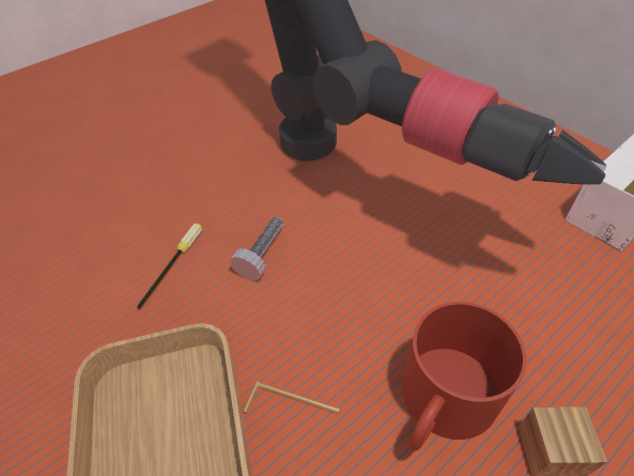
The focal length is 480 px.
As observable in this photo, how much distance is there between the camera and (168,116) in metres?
0.76

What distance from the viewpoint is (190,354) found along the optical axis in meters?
0.48

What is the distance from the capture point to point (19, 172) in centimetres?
67.5

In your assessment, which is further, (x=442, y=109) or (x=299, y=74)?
(x=299, y=74)

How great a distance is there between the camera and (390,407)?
439mm

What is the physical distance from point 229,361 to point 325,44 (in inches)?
12.44

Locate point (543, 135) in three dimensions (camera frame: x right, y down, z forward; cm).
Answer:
(17.7, -8.0, 37.4)

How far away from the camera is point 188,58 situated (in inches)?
34.49

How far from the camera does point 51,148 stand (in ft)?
2.33

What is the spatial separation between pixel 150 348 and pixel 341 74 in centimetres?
32.1

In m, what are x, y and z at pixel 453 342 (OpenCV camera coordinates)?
(0.132, 0.101, 0.461)

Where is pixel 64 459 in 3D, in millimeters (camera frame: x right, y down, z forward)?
(-222, 194, 416)

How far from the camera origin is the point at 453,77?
0.43 m

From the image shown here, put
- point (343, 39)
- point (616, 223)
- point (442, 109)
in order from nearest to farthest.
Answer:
point (442, 109)
point (343, 39)
point (616, 223)

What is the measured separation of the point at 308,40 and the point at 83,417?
1.541 feet

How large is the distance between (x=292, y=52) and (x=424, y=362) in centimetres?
38.7

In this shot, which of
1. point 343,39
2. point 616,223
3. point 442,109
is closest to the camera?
point 442,109

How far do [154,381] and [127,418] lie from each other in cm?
4.0

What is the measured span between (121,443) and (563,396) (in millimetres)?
403

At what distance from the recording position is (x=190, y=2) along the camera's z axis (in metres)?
1.01

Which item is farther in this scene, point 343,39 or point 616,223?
point 616,223

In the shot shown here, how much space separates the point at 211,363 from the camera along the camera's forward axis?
18.48 inches
